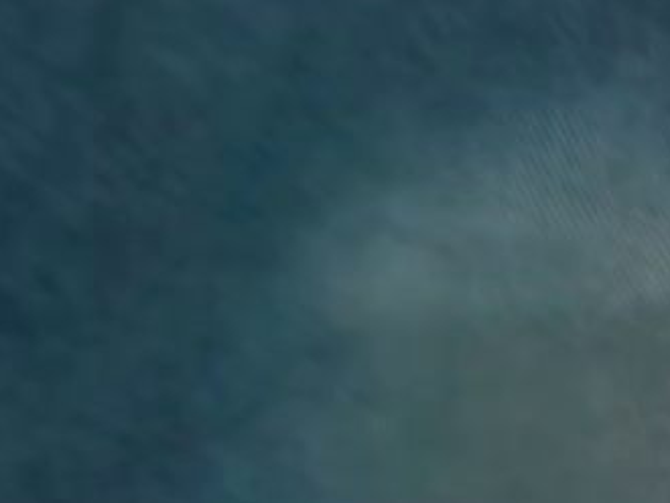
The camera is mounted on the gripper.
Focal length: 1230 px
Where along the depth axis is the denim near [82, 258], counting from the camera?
17.2 centimetres.

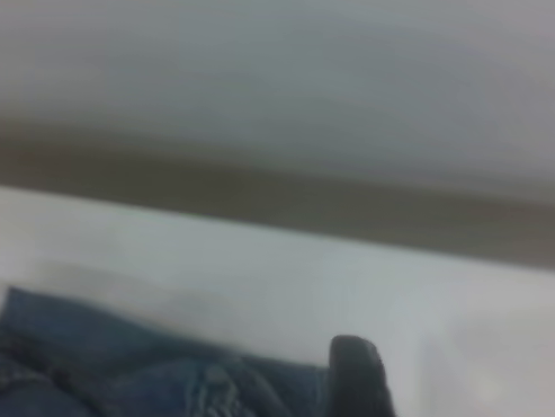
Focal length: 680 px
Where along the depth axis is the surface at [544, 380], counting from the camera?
40.1 centimetres.

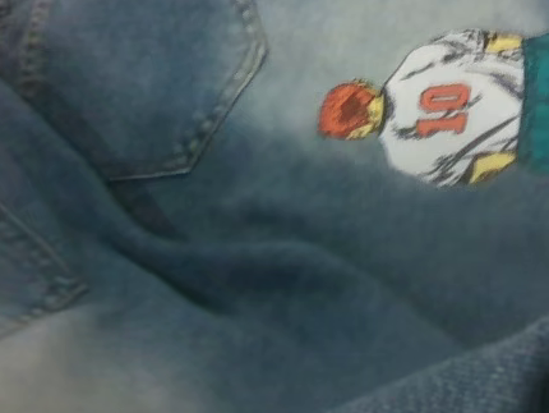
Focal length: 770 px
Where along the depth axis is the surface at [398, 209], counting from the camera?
31.6 centimetres.

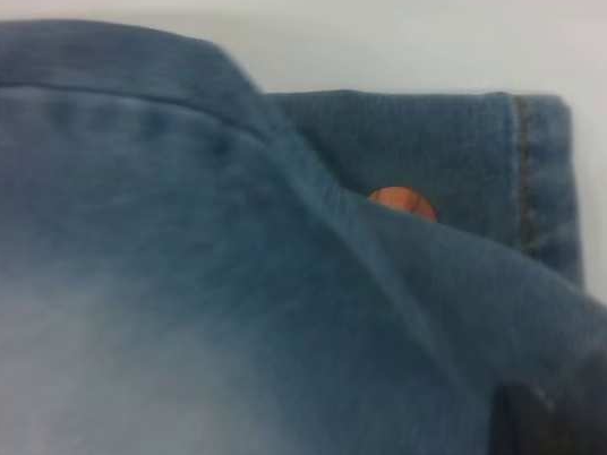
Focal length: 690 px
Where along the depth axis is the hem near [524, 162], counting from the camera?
25.2 centimetres.

